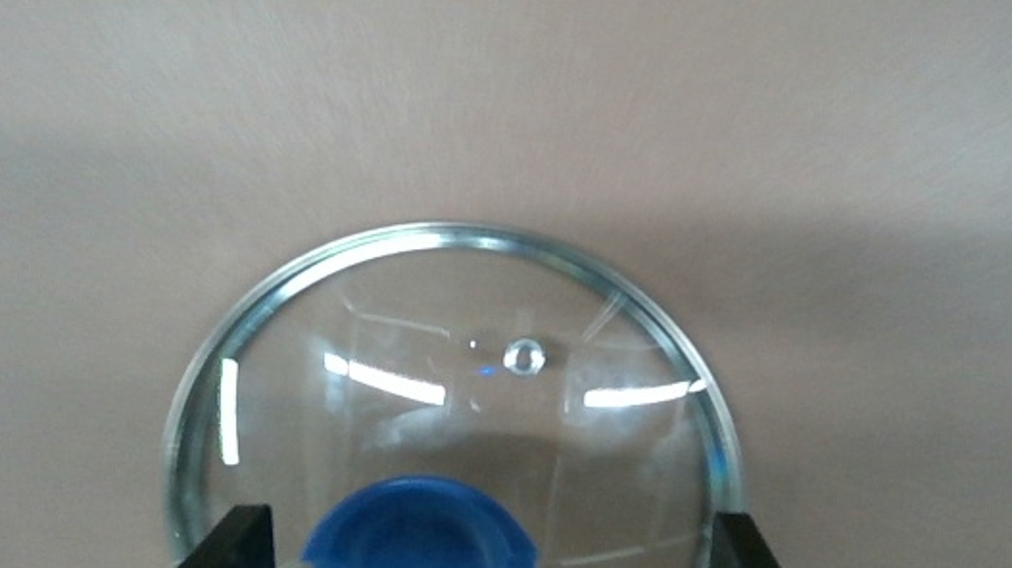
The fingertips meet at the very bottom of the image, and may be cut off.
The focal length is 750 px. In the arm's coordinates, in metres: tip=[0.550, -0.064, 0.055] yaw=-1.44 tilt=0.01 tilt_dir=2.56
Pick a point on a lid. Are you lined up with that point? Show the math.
Lid: pixel (488, 446)
Going straight down, the gripper lands at: (495, 542)
Gap right in the image ≈ -0.006 m
Gap up in the image ≈ 0.004 m
Image right, in the arm's axes = (cos(yaw), sin(yaw)) = (cos(-1.44), sin(-1.44)) = (0.130, -0.991)
Image up, in the arm's axes = (-sin(yaw), cos(yaw)) = (0.991, 0.130)
Move = gap right × image right + gap up × image up = -0.006 × (0.130, -0.991) + 0.004 × (0.991, 0.130) = (0.003, 0.006) m
Target = tip + move = (0.550, -0.064) + (0.003, 0.006) = (0.553, -0.058) m
Distance to move = √(0.003² + 0.006²) = 0.007 m
Lined up (within 0.02 m)? 0.007 < 0.02, so yes
